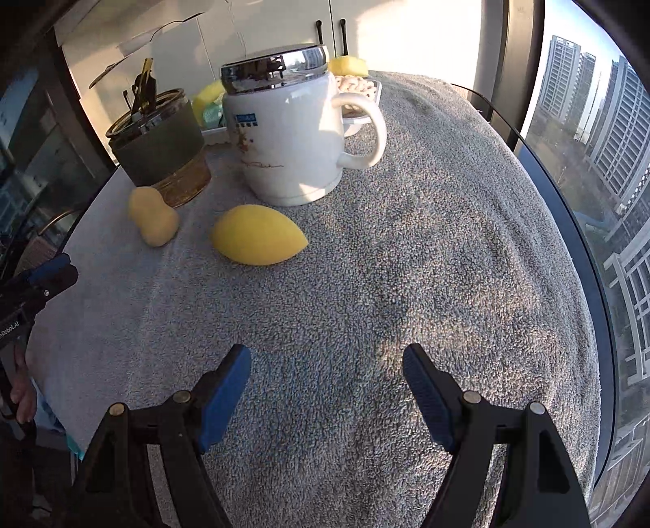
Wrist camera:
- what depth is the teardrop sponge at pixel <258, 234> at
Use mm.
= 140
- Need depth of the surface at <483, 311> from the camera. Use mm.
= 133
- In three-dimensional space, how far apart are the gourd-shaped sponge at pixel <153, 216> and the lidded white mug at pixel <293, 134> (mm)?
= 132
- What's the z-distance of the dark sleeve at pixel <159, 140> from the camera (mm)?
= 147
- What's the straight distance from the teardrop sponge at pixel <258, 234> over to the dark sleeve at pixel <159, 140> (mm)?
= 133
